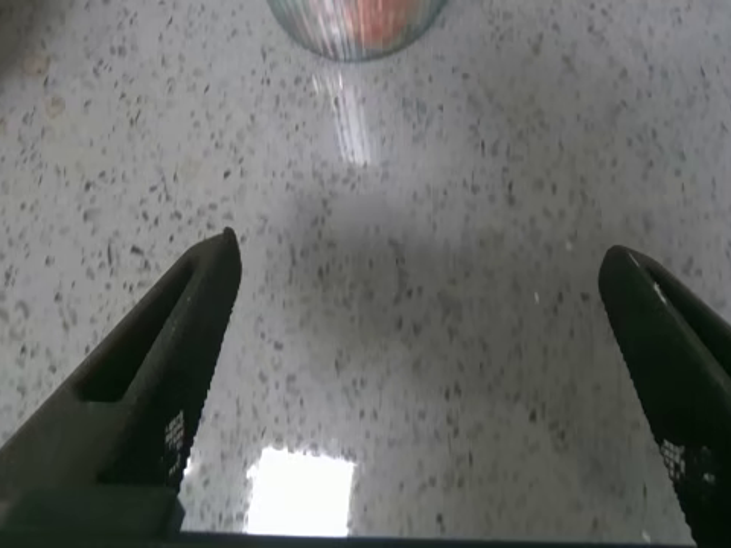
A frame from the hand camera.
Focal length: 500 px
What depth does the camera see the point at (386, 472) at? Approx. 17.6 cm.
Give the depth of the point at (711, 391) relative to the camera. Approx. 7.8 cm.
What's the spatial distance between the point at (386, 472) and the point at (504, 207)? Approx. 10.6 cm.
In this picture, how far from the camera is the point at (718, 139)? Approx. 18.1 cm.
What's the depth to the point at (319, 262)? Approx. 18.5 cm.
What distance separates the point at (542, 60) from the camera? Approx. 18.7 cm.
At what distance from the camera does the point at (442, 121) appear? Approx. 18.7 cm.
Distance of the point at (504, 207) from the lens? Approx. 18.3 cm.
